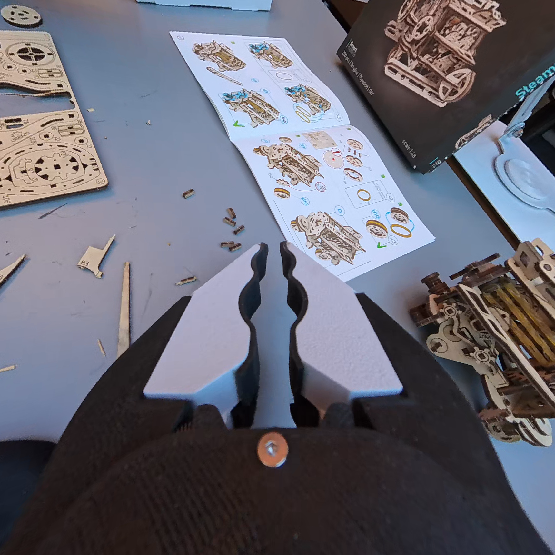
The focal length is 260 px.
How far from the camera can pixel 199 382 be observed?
6.7 cm

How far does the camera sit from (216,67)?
253 millimetres

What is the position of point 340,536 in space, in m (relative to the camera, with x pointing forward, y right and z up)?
(0.042, 0.010, -0.040)

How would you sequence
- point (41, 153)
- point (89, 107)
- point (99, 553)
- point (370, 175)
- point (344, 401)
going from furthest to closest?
1. point (370, 175)
2. point (89, 107)
3. point (41, 153)
4. point (344, 401)
5. point (99, 553)

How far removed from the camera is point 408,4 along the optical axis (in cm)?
24.3

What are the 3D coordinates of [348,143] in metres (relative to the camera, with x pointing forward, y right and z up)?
(0.255, 0.071, 0.134)

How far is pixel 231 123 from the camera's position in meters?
0.22

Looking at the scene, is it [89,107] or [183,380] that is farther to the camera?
[89,107]

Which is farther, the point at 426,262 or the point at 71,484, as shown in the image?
the point at 426,262

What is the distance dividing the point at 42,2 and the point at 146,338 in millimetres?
347

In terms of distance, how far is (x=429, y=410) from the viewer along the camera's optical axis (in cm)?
6.1

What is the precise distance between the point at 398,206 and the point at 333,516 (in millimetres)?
253

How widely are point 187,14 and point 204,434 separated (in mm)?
402

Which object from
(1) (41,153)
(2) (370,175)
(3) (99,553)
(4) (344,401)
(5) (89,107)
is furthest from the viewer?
(2) (370,175)

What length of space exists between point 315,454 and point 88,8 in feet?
1.28

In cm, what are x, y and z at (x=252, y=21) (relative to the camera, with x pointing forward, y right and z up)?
(30.9, -3.1, 31.6)

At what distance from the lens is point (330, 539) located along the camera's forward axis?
41 millimetres

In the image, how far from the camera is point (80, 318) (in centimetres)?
14.0

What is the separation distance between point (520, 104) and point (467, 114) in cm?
136.4

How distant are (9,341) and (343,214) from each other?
22.7 centimetres

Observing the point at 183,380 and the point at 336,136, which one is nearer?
the point at 183,380

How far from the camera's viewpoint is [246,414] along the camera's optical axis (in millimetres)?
144

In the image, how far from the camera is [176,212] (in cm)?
18.1
